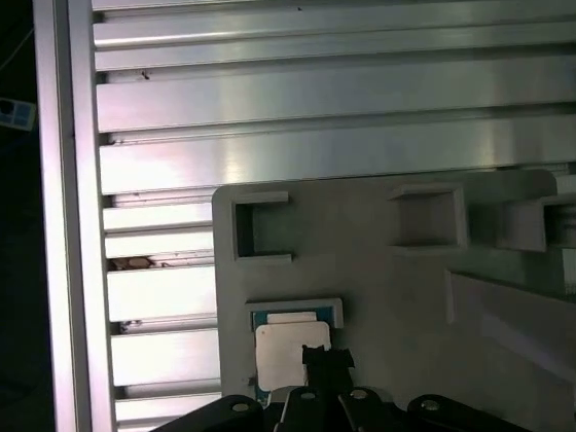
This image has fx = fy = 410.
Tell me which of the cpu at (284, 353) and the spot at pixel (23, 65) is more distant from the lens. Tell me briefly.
The spot at pixel (23, 65) is further.
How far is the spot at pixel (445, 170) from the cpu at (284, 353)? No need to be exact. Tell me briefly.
The distance is about 15 cm.
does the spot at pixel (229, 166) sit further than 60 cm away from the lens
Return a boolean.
False
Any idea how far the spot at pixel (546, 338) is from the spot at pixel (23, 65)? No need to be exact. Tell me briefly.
I'd say 132 cm.
